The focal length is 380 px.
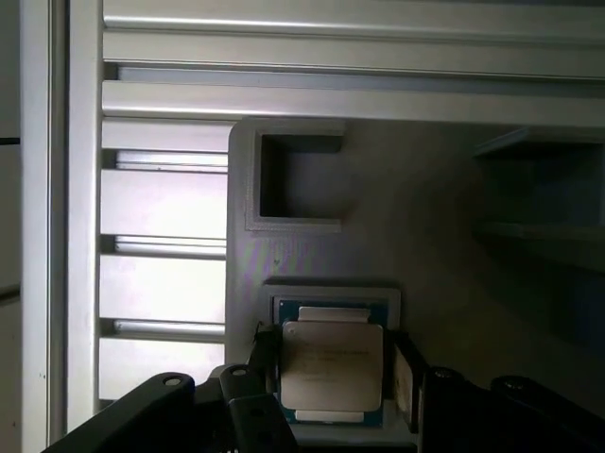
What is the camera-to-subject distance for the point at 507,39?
0.541 ft

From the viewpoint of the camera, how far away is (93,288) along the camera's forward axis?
0.174 metres

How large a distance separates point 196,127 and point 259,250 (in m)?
0.063

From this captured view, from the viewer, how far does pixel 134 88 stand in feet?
0.552

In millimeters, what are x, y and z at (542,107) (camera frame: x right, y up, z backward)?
(107, 56, -165)

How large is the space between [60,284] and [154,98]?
0.099 metres

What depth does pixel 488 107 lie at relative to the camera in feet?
0.543

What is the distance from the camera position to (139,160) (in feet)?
0.564

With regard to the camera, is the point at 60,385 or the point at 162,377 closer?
the point at 162,377

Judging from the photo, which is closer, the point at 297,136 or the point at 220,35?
the point at 297,136

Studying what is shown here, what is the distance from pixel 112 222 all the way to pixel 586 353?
0.737ft

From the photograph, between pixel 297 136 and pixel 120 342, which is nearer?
pixel 297 136

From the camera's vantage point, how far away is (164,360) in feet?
0.579

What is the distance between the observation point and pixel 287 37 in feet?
0.546

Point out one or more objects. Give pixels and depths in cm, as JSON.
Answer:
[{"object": "cpu", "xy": [331, 373], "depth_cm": 15.6}, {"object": "grey tray", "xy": [425, 236], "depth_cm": 16.4}]

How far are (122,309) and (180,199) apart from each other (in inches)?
2.32

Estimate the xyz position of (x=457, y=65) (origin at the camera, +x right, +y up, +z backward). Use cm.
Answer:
(6.9, 7.4, -16.6)

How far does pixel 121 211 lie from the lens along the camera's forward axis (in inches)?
6.78
